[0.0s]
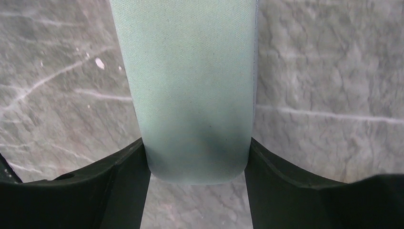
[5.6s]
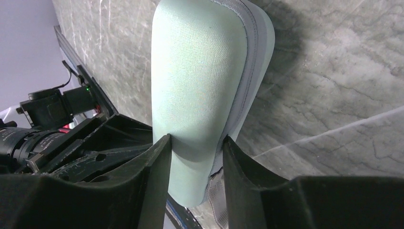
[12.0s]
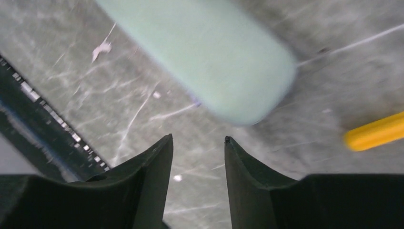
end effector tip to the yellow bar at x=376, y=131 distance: 147 millimeters
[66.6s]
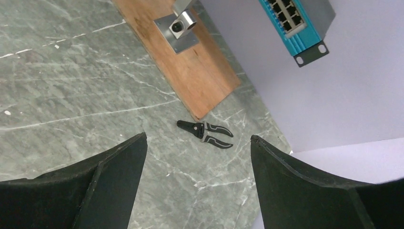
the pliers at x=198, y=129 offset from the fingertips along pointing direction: 222 millimeters
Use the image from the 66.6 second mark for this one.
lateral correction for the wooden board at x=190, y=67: Left 35 millimeters
